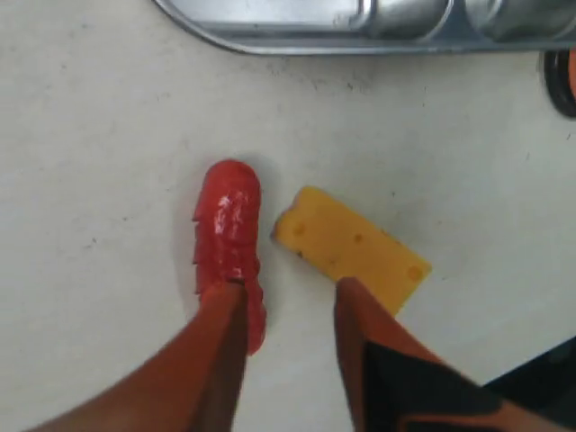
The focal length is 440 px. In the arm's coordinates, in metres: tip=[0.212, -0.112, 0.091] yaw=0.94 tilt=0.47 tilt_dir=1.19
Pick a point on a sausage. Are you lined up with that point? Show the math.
Sausage: pixel (229, 225)
Spot straight below the gripper: (210, 231)
Error right in the image ≈ 0.008 m
Error up in the image ≈ 0.002 m
Image right, in the arm's axes = (cos(yaw), sin(yaw)) = (cos(0.94), sin(0.94)) = (0.590, 0.808)
Image up, in the arm's axes = (-sin(yaw), cos(yaw)) = (-0.808, 0.590)
Move = error right × image right + error up × image up = 0.008 × (0.590, 0.808) + 0.002 × (-0.808, 0.590) = (0.003, 0.008) m
Target = tip + move = (0.212, -0.112) + (0.003, 0.008) = (0.215, -0.104) m
Length of the move = √(0.003² + 0.008²) = 0.009 m
Lined up (within 0.02 m)? 0.009 < 0.02, so yes
